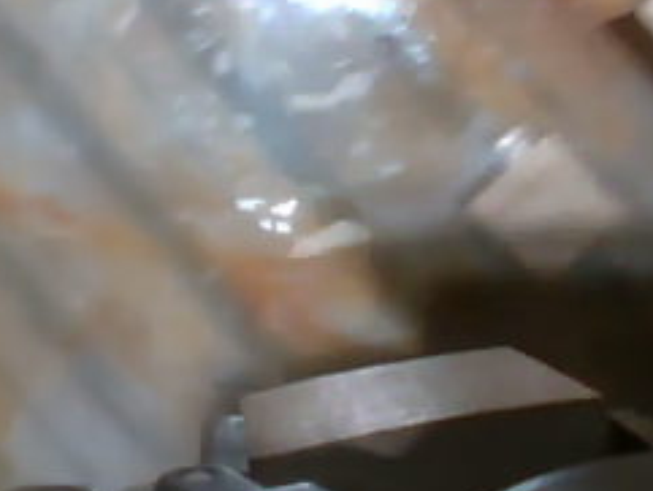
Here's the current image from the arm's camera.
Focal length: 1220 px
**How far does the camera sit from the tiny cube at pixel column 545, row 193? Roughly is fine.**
Roughly 33 centimeters from the viewpoint.

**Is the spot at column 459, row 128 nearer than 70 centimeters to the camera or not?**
Yes.

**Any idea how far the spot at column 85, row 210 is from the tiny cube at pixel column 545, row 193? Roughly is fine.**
Around 13 centimeters.

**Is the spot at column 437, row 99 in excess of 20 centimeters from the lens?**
Yes.

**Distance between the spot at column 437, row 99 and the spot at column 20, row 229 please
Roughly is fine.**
About 13 centimeters, straight-line.

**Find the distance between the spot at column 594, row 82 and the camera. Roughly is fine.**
Approximately 36 centimeters.

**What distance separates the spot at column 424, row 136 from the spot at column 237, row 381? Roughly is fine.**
About 9 centimeters.

